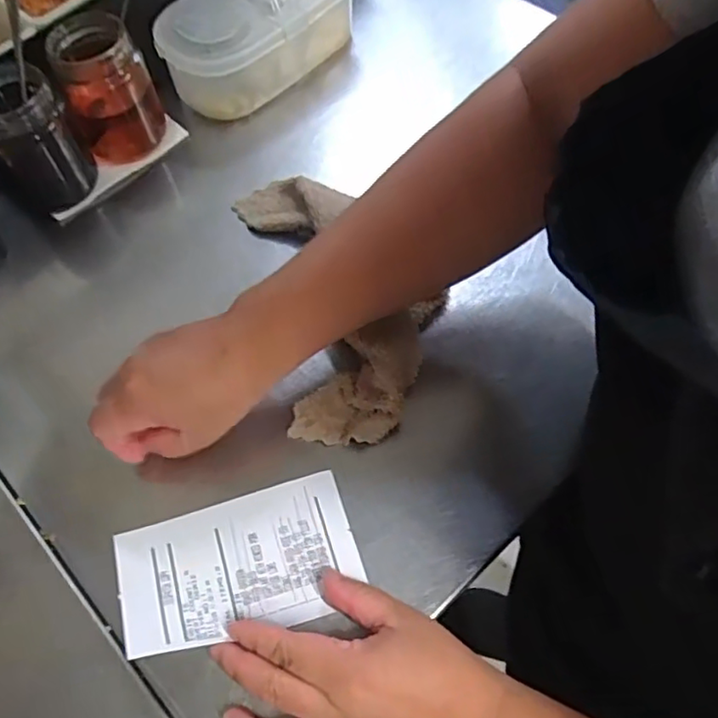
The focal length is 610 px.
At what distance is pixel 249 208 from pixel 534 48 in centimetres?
21.8

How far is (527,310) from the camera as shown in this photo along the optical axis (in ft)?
1.341

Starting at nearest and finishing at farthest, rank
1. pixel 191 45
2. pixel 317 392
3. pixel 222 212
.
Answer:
1. pixel 317 392
2. pixel 191 45
3. pixel 222 212

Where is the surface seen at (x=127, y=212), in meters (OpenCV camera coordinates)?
(-0.203, -0.121, 0.517)

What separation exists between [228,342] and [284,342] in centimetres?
2.9

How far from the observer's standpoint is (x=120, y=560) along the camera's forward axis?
323 mm

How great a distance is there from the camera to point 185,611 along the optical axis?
0.313m

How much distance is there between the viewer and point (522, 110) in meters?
0.318

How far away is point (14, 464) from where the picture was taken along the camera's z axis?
0.423 meters

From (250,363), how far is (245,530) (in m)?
0.097

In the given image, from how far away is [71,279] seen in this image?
0.546 m

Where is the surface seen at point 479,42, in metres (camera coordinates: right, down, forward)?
(0.096, -0.261, 0.551)

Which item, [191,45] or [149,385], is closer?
[149,385]

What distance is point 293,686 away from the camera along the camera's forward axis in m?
0.275

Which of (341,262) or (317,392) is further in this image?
(317,392)

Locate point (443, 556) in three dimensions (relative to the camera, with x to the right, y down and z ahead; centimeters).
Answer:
(4.4, 11.2, 33.3)

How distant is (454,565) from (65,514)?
0.289 metres

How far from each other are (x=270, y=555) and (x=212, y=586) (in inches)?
1.45

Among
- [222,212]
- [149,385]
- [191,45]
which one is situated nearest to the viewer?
[149,385]

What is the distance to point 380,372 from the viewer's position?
353 mm

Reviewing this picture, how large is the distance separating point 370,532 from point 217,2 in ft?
1.395

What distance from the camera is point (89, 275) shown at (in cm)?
55.2

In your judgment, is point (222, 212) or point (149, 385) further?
point (222, 212)
